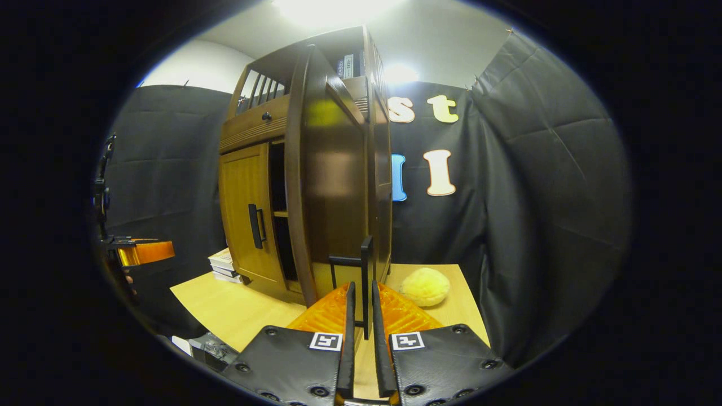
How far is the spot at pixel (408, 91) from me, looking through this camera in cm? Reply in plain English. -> 94.8 centimeters, roughly.
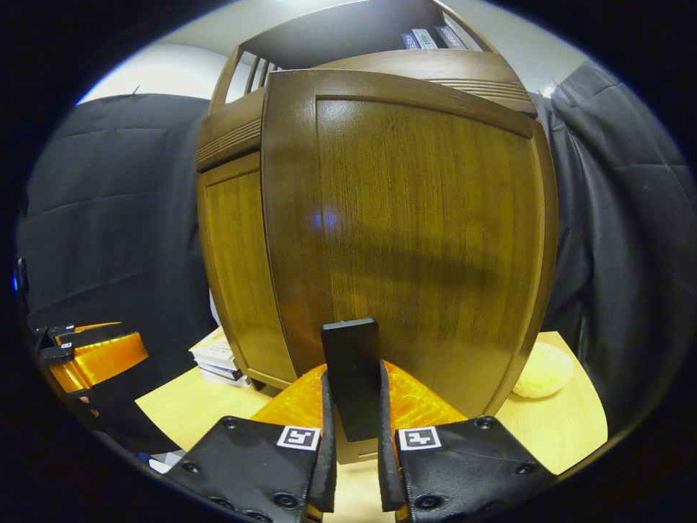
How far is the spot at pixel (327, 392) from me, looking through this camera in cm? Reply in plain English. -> 10.1 centimeters, roughly.
